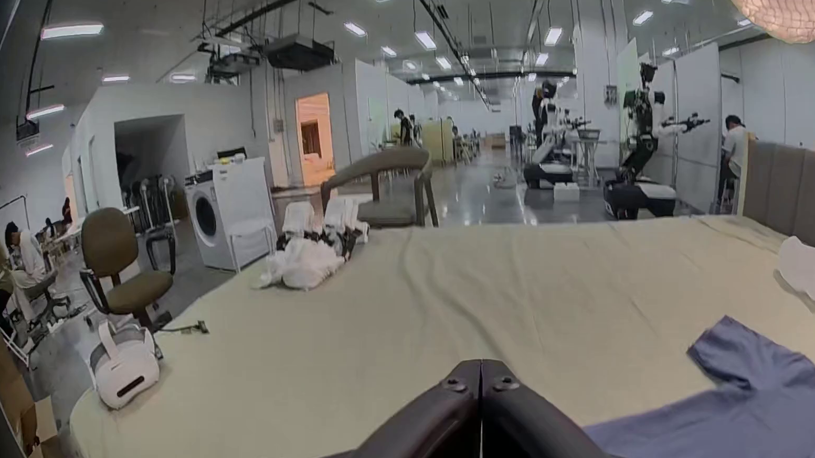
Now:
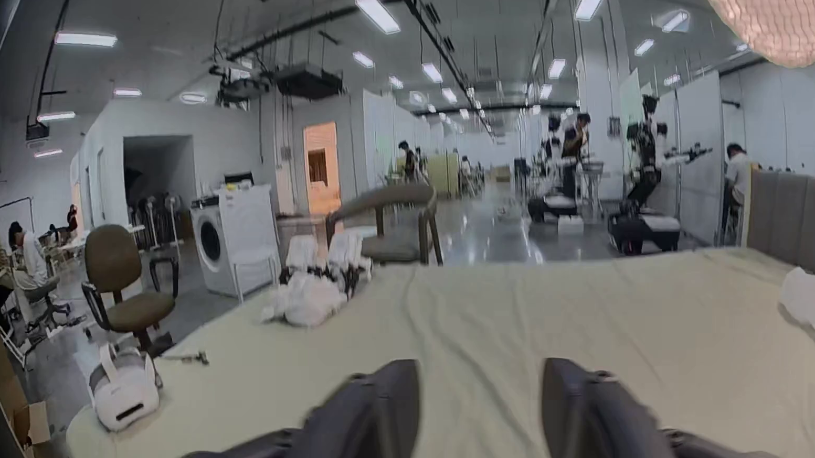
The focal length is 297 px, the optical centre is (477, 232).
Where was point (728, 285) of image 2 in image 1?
[724, 250]
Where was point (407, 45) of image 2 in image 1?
[400, 13]
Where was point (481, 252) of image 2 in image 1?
[476, 218]
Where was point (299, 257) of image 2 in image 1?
[295, 223]
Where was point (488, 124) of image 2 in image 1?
[483, 91]
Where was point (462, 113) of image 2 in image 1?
[456, 81]
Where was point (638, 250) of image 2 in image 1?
[634, 217]
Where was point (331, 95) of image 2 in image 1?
[323, 65]
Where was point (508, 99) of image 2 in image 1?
[504, 67]
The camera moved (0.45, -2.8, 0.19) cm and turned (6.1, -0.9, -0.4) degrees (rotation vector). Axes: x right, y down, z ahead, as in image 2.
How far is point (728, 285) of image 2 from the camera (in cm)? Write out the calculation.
Match in image 1: (724, 250)
Lens distortion: too large to triangulate
Estimated depth ≈ 68.9 cm
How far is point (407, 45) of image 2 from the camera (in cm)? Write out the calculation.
Match in image 1: (400, 13)
Lens distortion: too large to triangulate
Estimated depth ≈ 640.9 cm
